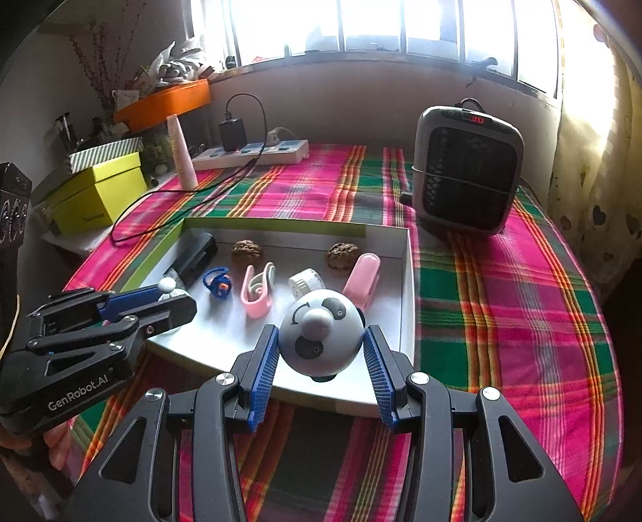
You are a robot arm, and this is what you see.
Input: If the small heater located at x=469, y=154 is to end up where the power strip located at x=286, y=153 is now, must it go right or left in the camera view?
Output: left
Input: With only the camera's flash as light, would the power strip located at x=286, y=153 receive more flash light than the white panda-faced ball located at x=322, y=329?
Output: no
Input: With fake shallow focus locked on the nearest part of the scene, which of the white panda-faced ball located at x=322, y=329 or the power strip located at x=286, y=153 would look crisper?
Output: the white panda-faced ball
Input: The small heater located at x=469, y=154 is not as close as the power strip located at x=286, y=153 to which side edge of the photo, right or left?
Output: left
